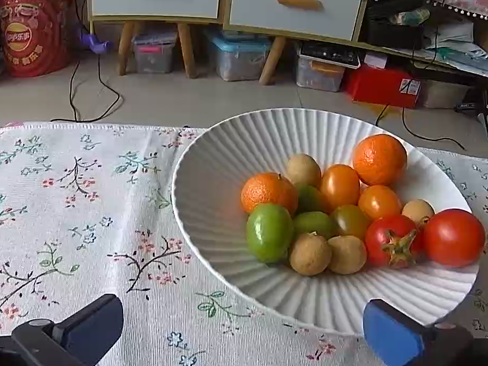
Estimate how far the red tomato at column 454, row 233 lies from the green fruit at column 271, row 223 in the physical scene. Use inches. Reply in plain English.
The distance from the green fruit at column 271, row 223 to the red tomato at column 454, row 233 is 4.2 inches.
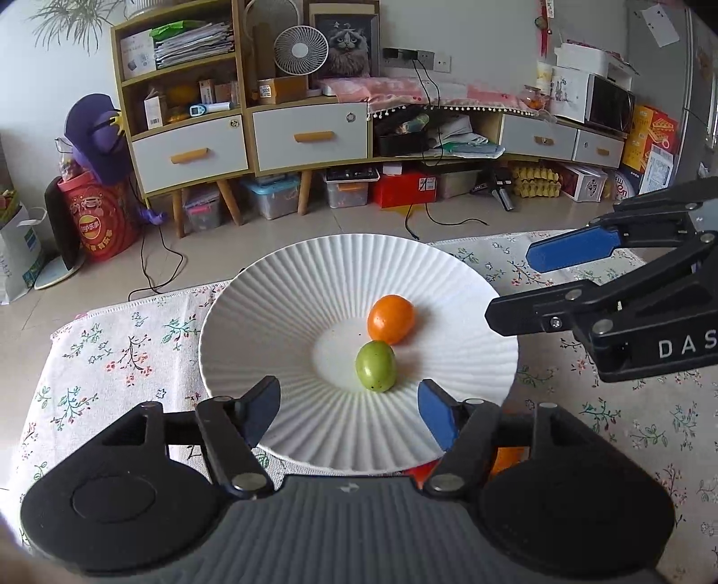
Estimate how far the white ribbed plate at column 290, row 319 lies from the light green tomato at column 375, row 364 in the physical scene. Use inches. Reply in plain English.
The distance from the light green tomato at column 375, row 364 to the white ribbed plate at column 290, row 319 is 3.2 inches.
